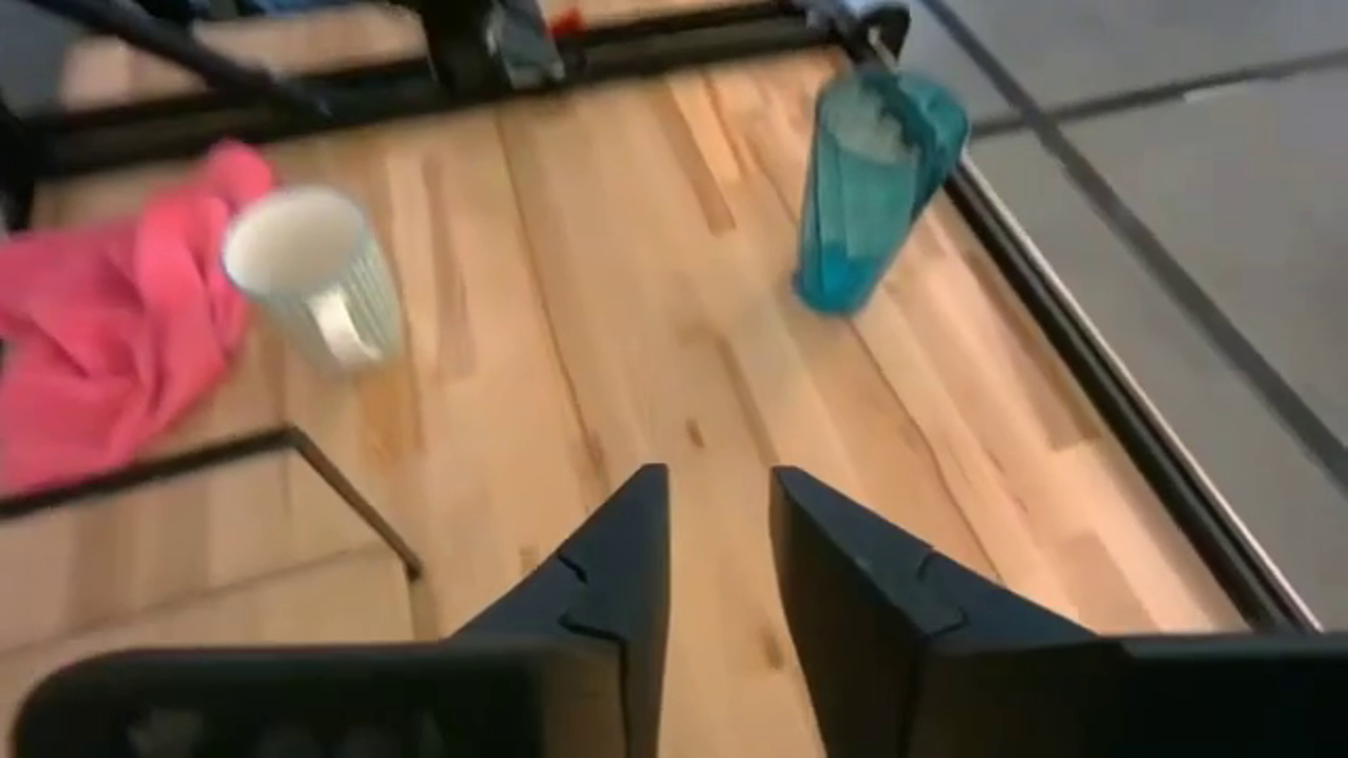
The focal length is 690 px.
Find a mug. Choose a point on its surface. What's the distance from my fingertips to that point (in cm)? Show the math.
Where the fingertips would meet: pixel (739, 496), depth ~ 10.9 cm
Mug: pixel (306, 264), depth ~ 42.1 cm
Ahead = object depth - fingertip depth = 42.1 - 10.9 = 31.2 cm
Right of the fingertips ~ -23.7 cm
Down from the fingertips ~ -9.0 cm
Distance = sqrt(ahead**2 + right**2 + down**2) = sqrt(31.2**2 + (-23.7)**2 + (-9.0)**2) = 40.2 cm
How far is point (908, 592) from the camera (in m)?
0.068
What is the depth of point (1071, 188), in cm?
187.8
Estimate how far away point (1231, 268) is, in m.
1.744
